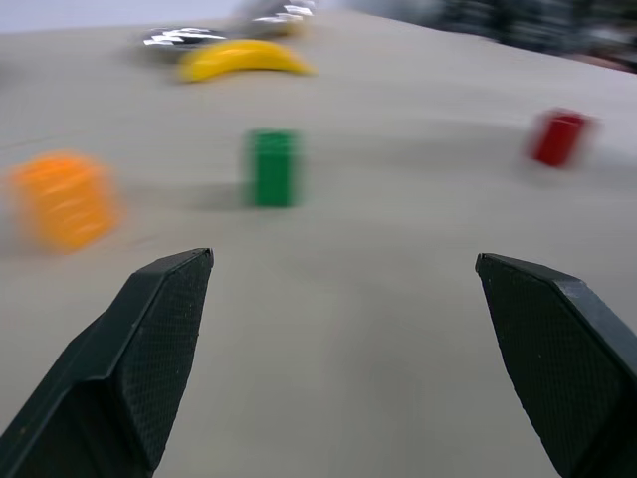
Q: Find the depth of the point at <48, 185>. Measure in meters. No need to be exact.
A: 0.19 meters
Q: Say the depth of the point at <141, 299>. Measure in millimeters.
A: 68 millimeters
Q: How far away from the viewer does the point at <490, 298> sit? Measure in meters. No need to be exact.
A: 0.10 meters
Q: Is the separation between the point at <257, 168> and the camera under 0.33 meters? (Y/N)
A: Y
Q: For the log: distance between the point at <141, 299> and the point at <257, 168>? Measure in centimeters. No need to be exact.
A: 19 centimeters
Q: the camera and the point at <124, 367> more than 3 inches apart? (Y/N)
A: N
